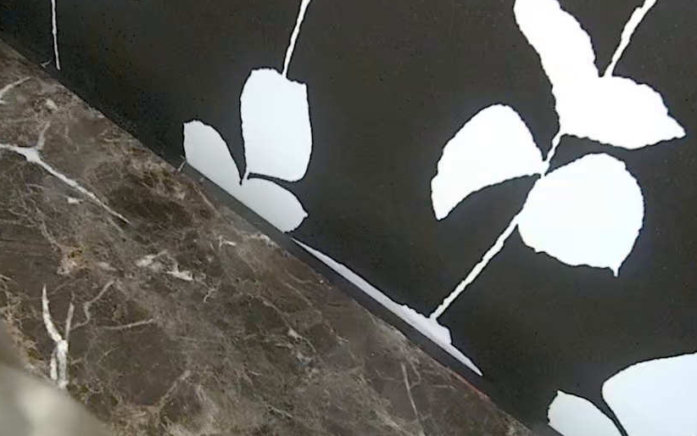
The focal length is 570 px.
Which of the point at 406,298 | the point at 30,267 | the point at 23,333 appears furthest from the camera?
the point at 406,298

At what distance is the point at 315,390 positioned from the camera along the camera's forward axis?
1.310 ft

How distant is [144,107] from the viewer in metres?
0.545

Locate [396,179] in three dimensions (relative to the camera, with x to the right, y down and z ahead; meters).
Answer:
(0.034, -0.025, 0.467)

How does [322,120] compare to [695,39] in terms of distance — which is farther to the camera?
[322,120]

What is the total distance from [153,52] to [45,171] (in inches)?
5.61

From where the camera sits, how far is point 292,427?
14.59 inches

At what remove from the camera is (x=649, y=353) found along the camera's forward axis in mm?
437

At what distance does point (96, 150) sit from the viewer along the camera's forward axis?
0.480 meters

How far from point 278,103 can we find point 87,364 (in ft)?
0.817

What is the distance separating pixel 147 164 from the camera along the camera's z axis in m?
0.493

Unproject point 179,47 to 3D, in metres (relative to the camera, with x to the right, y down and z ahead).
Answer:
(-0.148, -0.134, 0.501)

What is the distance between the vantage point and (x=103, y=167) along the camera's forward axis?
1.543ft

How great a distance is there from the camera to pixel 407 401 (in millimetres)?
425

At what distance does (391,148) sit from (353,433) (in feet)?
0.663

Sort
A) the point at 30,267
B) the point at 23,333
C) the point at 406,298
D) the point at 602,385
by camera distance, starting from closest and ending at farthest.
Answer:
the point at 23,333 < the point at 30,267 < the point at 602,385 < the point at 406,298

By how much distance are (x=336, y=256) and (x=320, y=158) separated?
0.087m

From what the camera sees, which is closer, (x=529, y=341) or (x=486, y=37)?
(x=486, y=37)

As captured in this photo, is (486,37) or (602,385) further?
(602,385)

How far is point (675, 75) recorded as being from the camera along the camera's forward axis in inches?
14.36

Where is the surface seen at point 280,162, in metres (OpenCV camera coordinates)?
(-0.063, -0.042, 0.508)

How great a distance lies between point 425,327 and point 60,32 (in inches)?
17.06

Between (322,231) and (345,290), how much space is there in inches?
2.19
